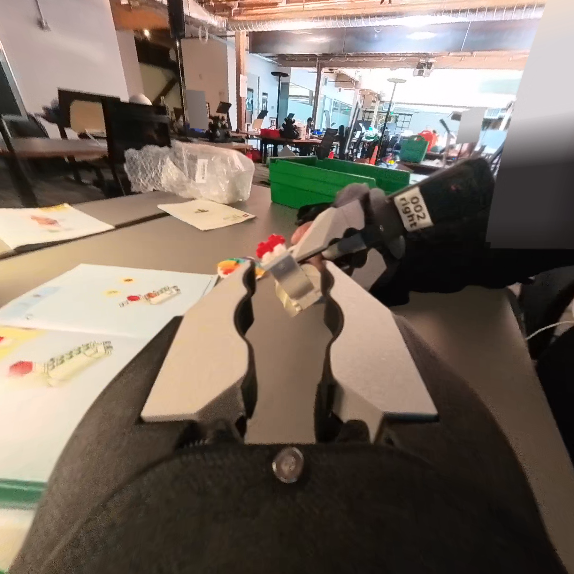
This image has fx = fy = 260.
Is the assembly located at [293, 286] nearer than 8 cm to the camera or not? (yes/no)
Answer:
No.
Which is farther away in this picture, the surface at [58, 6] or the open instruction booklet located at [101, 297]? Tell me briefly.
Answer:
The more distant is the surface at [58, 6].
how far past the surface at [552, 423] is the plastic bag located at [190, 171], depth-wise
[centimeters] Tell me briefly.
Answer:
The plastic bag located at [190, 171] is 43.5 cm farther back.
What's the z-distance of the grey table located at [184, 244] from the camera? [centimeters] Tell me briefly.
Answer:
Estimated at 40.8 cm.
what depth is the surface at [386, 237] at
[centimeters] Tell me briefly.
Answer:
About 23.9 cm.
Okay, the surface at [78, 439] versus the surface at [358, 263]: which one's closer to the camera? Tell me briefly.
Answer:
The surface at [78, 439] is nearer.
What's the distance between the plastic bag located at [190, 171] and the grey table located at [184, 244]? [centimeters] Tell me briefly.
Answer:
Around 31.2 cm, point to point.
